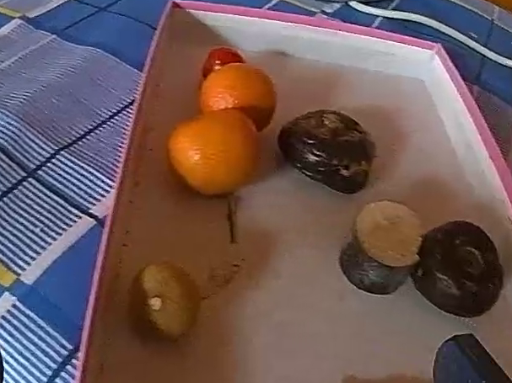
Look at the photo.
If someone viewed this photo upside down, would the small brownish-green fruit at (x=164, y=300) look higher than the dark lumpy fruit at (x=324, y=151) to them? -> yes
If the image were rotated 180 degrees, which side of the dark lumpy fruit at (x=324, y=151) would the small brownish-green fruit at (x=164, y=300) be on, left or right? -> right
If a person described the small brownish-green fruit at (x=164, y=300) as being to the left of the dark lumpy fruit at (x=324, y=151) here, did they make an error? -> no
